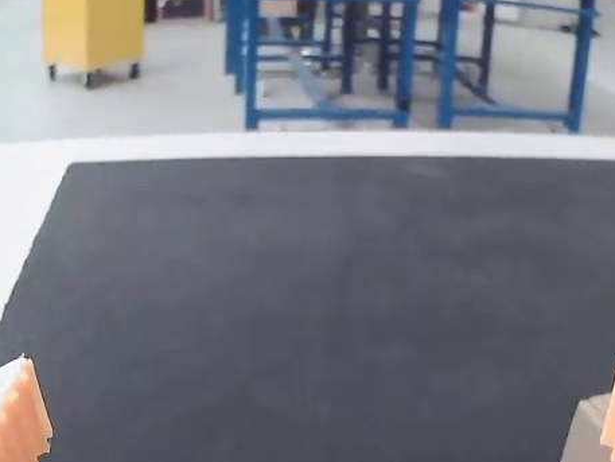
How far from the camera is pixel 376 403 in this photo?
498mm

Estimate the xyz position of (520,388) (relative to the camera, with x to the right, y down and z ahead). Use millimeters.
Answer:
(154, 114, 513)

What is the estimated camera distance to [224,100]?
3.93 m

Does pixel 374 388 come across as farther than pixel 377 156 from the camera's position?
No

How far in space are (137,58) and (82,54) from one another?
1.330 ft

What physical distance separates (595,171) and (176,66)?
4069 mm

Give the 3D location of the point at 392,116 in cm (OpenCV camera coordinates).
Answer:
(37.2, -50.6, 323.9)

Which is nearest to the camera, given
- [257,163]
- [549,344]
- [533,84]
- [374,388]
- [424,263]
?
[374,388]

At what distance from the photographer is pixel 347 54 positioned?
4079 millimetres

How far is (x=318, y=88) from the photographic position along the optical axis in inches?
142.68

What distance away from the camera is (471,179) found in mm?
939

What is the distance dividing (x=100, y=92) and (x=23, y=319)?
3.73m

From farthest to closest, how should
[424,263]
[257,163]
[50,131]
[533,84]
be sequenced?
[533,84]
[50,131]
[257,163]
[424,263]

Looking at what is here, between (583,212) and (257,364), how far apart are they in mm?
499

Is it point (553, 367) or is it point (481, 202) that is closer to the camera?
point (553, 367)

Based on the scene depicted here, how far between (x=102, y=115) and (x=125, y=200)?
117.94 inches

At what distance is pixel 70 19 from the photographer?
4.09 m

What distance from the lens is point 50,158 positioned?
973 mm

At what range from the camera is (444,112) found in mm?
3236

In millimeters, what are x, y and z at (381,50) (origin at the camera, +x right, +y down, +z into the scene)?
(425, -1053, 4208)

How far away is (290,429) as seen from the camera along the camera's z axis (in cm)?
46.8

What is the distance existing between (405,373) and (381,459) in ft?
0.33

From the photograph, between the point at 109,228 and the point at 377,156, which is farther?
the point at 377,156
